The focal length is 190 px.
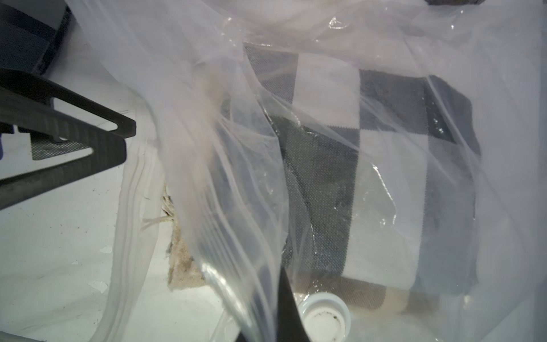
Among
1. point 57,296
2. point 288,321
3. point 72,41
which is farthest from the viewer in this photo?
point 72,41

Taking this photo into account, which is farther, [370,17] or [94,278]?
[370,17]

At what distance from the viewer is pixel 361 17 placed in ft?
1.038

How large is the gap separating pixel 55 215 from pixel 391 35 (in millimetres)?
576

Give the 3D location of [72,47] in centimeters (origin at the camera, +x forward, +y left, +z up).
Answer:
(30.6, 31.8, 18.2)

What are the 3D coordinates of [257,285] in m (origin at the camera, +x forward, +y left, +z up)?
(0.092, 0.006, -0.052)

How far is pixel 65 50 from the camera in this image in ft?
1.001

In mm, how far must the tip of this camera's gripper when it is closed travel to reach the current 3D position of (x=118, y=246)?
288

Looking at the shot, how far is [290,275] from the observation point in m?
0.195

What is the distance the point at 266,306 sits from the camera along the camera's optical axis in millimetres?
69

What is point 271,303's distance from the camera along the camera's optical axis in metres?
0.070

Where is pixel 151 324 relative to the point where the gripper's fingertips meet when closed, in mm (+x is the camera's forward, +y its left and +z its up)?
(170, 166, -151)

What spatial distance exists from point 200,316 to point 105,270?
14.7 centimetres

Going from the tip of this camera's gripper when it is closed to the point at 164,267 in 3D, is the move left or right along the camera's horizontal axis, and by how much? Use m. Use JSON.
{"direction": "left", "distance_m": 0.153}

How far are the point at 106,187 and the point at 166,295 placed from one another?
0.563 feet

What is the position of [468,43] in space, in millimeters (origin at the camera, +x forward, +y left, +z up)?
(318, -330, 194)

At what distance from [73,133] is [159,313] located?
0.875 ft

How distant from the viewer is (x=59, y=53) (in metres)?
0.304

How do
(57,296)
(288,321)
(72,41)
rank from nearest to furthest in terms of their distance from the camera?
1. (288,321)
2. (57,296)
3. (72,41)

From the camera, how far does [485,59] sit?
0.313 metres

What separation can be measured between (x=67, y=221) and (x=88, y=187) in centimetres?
5.2

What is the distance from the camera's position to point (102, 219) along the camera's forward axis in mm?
278

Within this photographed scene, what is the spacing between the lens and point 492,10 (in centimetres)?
32.7

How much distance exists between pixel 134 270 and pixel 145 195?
9.9 cm

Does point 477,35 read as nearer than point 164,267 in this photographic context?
No

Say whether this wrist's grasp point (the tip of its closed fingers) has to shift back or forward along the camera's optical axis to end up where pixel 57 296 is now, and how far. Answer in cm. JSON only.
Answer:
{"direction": "forward", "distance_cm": 17.0}
